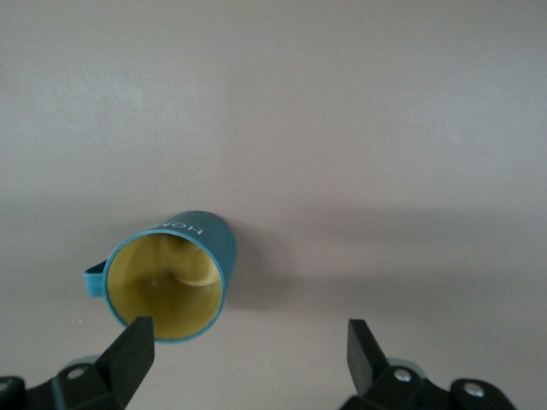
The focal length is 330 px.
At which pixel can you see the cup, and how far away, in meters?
(168,277), 0.316 meters

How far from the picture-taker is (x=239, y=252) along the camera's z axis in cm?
31.8

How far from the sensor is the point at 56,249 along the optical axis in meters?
0.318

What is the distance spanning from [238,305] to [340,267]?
0.106 metres

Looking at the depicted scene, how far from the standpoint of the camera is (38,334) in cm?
33.1

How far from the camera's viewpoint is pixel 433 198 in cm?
30.8

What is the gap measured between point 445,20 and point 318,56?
114mm

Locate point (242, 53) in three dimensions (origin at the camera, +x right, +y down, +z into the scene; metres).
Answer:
(-0.029, -0.135, 0.289)

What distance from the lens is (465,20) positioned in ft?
0.932

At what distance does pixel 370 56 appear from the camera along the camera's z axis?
0.289m

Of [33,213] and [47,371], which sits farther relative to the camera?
[47,371]

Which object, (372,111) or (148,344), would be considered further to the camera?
(372,111)

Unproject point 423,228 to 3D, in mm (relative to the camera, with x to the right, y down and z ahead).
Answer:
(140, 21, 313)

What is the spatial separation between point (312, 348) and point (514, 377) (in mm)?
210

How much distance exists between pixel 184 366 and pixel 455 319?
0.910ft

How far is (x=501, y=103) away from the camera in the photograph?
0.966 ft

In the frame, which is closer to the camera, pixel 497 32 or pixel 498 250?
pixel 497 32

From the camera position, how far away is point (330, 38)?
28.7 cm
